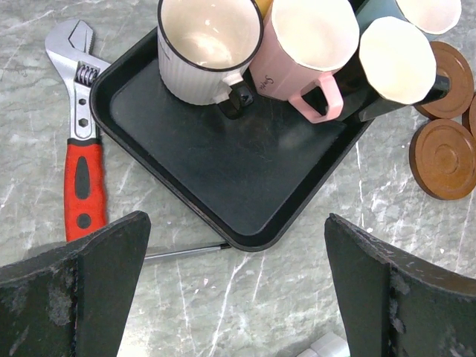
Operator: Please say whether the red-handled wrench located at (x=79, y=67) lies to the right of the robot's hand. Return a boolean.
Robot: False
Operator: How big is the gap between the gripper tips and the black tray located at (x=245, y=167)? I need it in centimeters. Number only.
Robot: 21.1
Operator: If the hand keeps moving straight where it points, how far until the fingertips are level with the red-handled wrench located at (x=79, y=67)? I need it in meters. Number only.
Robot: 0.201
